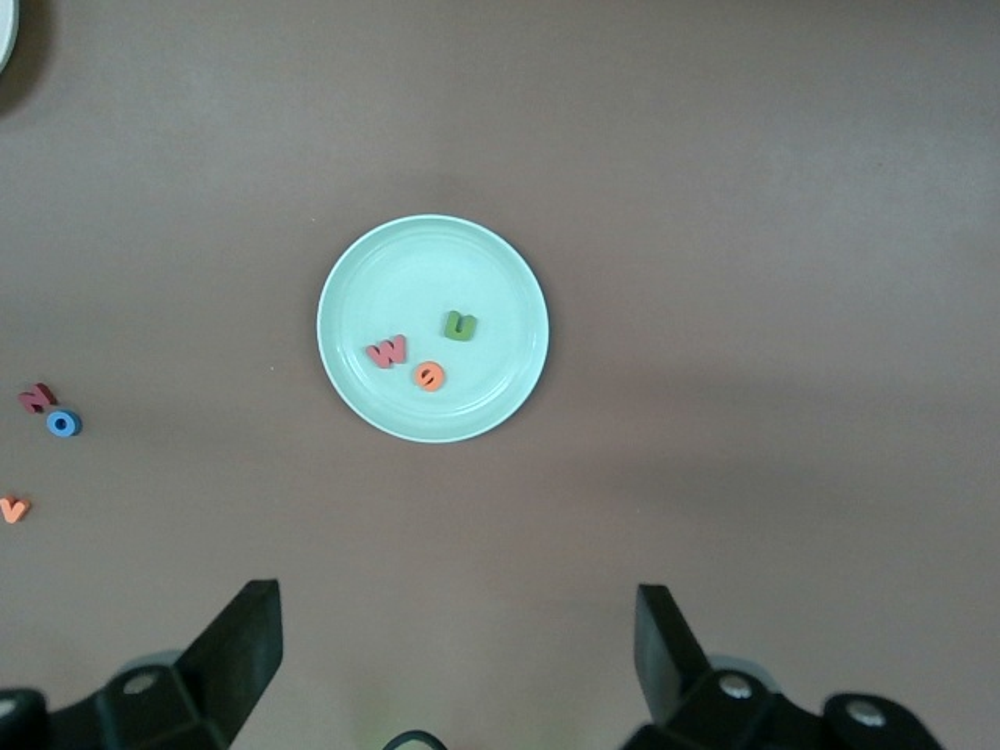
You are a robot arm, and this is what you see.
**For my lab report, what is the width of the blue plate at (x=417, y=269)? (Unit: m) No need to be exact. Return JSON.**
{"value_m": 0.20}

